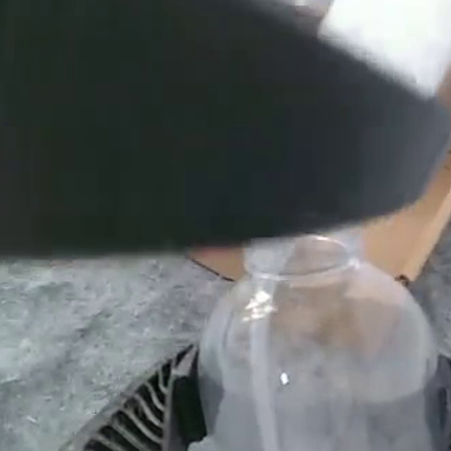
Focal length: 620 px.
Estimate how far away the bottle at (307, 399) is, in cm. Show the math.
Physical size ≈ 4.3 cm
Endpoints: (203, 399), (435, 399)
Size in pixels = 435 - 203 = 232 px
Depth = focal length · physical size / size in pixels = 620 · 4.3 / 232 = 11.5 cm
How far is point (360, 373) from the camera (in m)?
0.109
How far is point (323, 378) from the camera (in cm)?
10.9
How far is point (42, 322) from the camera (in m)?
0.238
